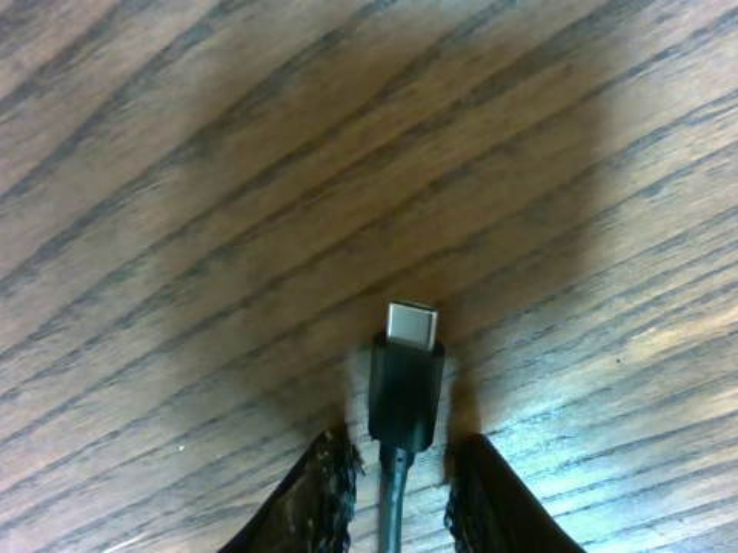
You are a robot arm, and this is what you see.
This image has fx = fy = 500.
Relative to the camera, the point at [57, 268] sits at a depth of 0.089 meters.
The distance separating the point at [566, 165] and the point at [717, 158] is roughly 0.023 meters.
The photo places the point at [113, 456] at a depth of 0.103 meters.
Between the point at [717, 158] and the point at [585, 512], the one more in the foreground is the point at [717, 158].
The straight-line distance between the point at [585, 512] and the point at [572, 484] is 0.008 meters.
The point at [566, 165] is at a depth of 0.075 meters.
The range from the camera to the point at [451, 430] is 0.094 meters.
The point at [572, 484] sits 0.097 meters from the camera.
